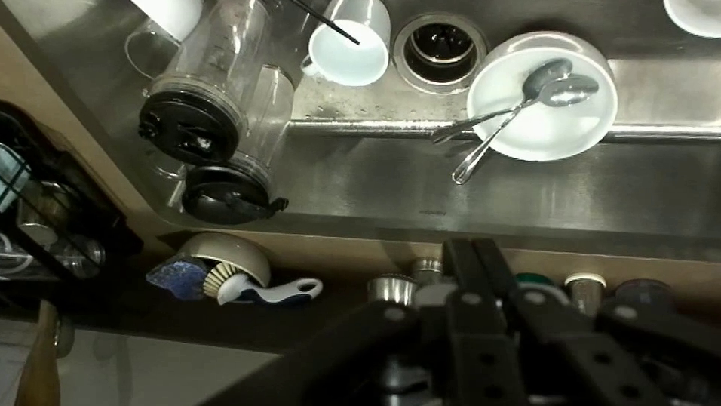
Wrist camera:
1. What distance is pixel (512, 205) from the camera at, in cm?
Around 68.9 centimeters
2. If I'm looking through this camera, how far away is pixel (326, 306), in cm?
Around 78.5 centimeters
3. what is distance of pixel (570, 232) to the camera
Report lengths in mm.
Around 646 millimeters
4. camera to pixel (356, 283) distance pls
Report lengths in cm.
Around 77.5 centimeters
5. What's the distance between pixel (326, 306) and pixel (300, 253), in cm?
Around 9.4 centimeters
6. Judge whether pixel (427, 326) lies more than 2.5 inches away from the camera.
Yes
